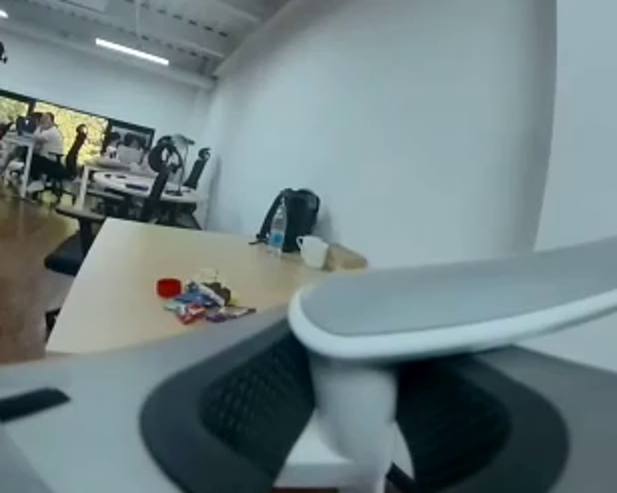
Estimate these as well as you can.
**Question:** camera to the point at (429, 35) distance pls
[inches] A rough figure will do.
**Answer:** It's about 39 in away.

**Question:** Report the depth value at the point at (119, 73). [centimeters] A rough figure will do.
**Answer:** 416 cm, roughly.

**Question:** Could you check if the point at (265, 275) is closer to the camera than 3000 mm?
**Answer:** Yes.

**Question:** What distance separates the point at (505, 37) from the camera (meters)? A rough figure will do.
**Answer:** 0.71 m from the camera.

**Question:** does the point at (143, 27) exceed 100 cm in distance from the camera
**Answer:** Yes.

